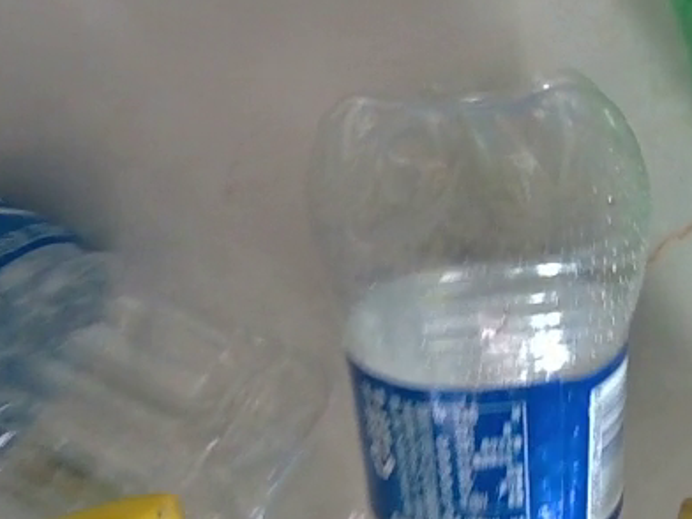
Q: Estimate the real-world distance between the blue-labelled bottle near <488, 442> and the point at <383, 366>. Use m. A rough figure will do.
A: 0.02 metres
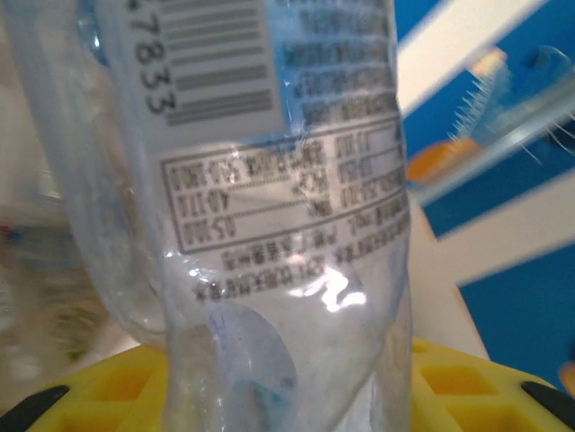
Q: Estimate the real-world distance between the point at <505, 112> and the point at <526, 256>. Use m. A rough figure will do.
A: 0.29 metres
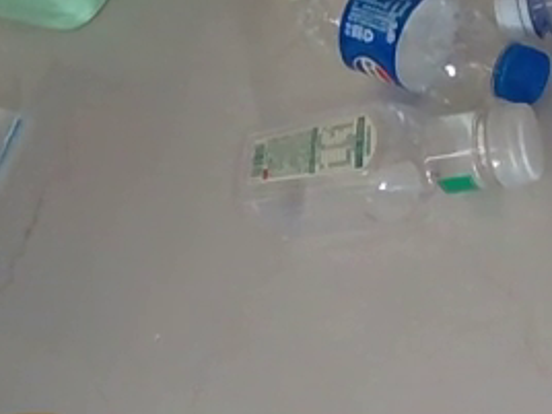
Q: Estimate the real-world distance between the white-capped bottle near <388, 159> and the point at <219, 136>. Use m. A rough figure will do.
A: 0.18 metres
